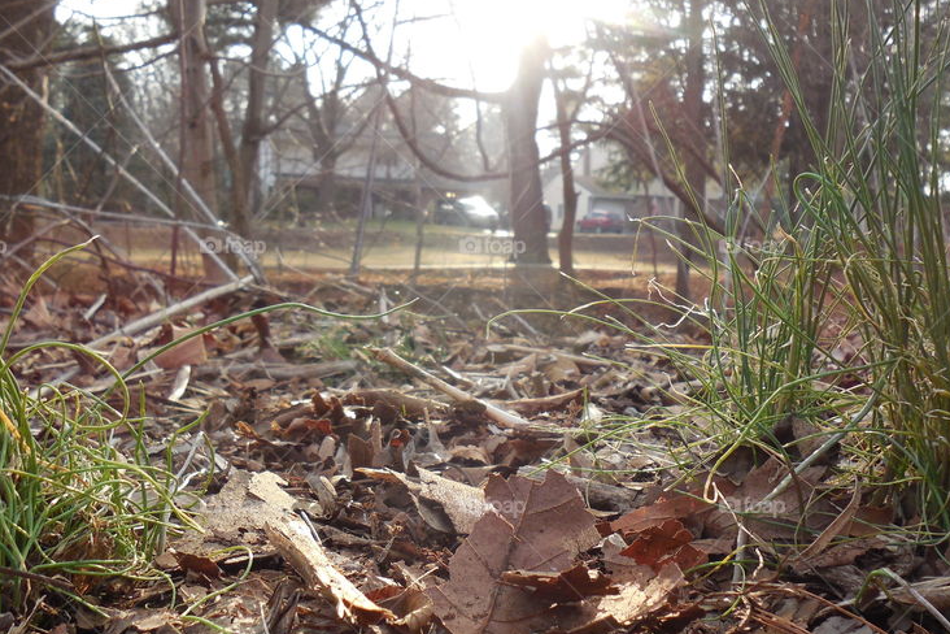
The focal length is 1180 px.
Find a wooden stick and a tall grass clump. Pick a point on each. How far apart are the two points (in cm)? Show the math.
Wooden stick: at (456, 391), depth ≈ 98.9 cm
Tall grass clump: at (761, 326), depth ≈ 76.9 cm
Difference across the image ≈ 20.8 cm
Depth difference = 98.9 − 76.9 = 22.0 cm
Straight-line distance = √(difference across the image² + depth difference²) = √(20.8² + 22.0²) = 30.3 cm
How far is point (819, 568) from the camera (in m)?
0.673
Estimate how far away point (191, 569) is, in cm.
66.5
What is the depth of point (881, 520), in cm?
68.1
